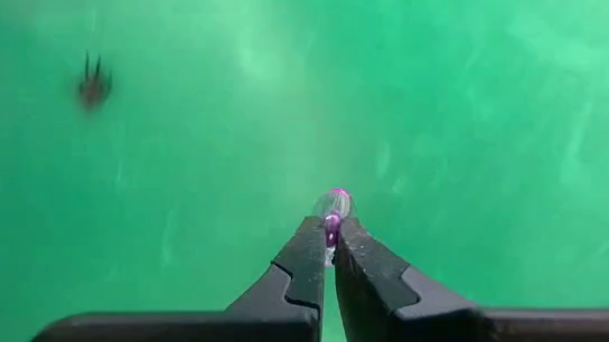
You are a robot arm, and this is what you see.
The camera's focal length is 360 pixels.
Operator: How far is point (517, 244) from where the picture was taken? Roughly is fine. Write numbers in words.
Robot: fifteen centimetres
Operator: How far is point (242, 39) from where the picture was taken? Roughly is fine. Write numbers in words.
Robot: twenty centimetres
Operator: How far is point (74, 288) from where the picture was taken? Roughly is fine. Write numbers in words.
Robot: twenty centimetres
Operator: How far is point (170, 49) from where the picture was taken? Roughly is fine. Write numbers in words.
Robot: twenty-one centimetres
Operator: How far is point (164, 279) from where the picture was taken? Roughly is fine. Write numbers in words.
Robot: nineteen centimetres
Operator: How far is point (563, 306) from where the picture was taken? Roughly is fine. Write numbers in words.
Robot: fifteen centimetres
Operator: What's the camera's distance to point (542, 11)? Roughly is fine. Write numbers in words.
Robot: seventeen centimetres
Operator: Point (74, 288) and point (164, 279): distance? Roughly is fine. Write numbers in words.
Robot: six centimetres
